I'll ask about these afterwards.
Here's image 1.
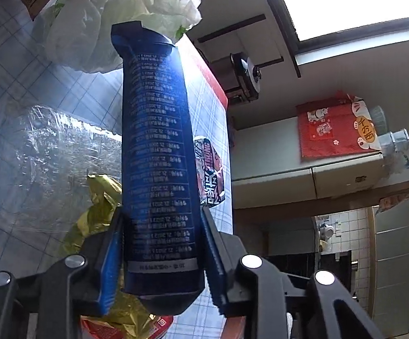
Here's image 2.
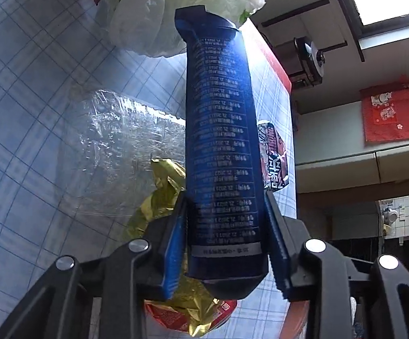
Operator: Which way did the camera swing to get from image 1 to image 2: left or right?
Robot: left
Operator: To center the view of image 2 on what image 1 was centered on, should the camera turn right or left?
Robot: right
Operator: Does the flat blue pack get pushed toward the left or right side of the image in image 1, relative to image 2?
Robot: left
